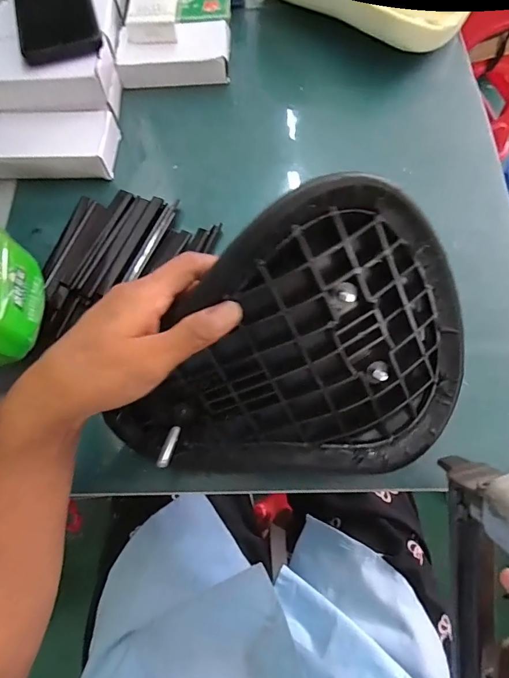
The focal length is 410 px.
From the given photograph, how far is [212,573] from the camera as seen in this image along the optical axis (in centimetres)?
42.8

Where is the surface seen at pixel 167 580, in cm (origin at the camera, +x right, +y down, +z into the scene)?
(-8.7, 24.1, 40.9)

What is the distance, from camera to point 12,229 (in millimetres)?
414

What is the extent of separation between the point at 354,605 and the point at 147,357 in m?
0.340

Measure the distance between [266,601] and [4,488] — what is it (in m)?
0.271

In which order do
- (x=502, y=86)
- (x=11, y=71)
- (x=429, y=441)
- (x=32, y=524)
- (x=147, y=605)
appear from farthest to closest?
(x=502, y=86) → (x=11, y=71) → (x=147, y=605) → (x=429, y=441) → (x=32, y=524)

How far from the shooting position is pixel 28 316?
0.312m

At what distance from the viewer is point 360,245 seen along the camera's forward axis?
0.250 metres

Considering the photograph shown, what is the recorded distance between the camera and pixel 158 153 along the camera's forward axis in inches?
20.58

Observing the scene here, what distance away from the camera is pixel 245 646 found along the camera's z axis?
14.22 inches

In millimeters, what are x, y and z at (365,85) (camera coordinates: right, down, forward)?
(138, -317, 513)

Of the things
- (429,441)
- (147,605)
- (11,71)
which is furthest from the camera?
(11,71)

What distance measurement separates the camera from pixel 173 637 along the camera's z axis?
0.376 metres

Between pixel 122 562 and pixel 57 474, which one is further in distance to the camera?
pixel 122 562

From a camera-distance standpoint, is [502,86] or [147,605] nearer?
[147,605]

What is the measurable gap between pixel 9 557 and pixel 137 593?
0.716 feet

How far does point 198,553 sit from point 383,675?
0.196m

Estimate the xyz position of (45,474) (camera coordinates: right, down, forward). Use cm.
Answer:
(-11.7, 7.6, 23.0)

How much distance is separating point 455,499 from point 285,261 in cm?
17.9

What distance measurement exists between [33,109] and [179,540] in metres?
0.507

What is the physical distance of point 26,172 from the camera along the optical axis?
16.87 inches

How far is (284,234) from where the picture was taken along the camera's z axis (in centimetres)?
21.7

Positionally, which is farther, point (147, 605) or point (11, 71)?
point (11, 71)
